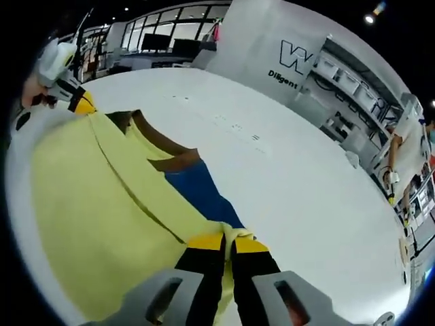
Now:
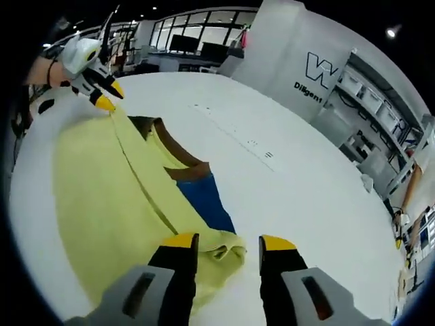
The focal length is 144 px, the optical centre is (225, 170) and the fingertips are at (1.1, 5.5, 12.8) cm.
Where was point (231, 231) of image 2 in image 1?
[233, 220]
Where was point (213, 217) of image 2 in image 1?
[211, 207]
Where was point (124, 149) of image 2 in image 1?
[103, 149]
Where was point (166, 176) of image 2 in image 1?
[153, 169]
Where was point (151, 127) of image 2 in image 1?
[130, 120]
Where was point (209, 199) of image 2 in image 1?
[203, 188]
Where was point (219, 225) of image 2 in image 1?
[218, 215]
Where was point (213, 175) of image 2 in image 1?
[203, 162]
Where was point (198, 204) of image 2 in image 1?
[192, 195]
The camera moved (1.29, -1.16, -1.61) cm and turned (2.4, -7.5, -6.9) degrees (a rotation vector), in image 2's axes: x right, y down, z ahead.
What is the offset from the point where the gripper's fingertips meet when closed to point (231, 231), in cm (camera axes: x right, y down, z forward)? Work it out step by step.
Match in image 1: (233, 220)
Lens distortion: small
With the camera's turn undone = (233, 220) rotated by (-2.4, 7.5, 6.9) degrees = (246, 229)
Shift in x = 246 - 231 = 15 px
Pixels from centre = 246 - 225 = 21 px
Depth = (focal length · move right - pixels from centre · move ahead) / shift = (144 · 1.29 - 21 · (-1.61)) / 15 = (185.76 - (-33.81)) / 15 = 219.57 / 15 = 14.6 cm
Right of the camera ≈ 0.7 cm
Down from the camera ≈ 6.7 cm
From the fingertips = (right, down, depth) - fingertips = (0.7, 6.7, 14.6) - (1.1, 5.5, 12.8) = (-0.4, 1.2, 1.8) cm
Between the fingers? no
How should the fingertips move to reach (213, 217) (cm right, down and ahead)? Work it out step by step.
Match in image 1: (211, 207)
Lens distortion: small
With the camera's turn undone = (211, 207) rotated by (-2.4, 7.5, 6.9) degrees = (225, 212)
Shift in x = 225 - 213 = 12 px
Pixels from centre = 225 - 225 = 0 px
Depth = (focal length · move right - pixels from centre · move ahead) / shift = (144 · 1.29 - 0 · (-1.61)) / 12 = (185.76 - 0) / 12 = 185.76 / 12 = 15.5 cm
Right of the camera ≈ -1.3 cm
Down from the camera ≈ 5.3 cm
From the fingertips = (right, down, depth) - fingertips = (-1.3, 5.3, 15.5) - (1.1, 5.5, 12.8) = (-2.4, -0.2, 2.7) cm
Between the fingers? no
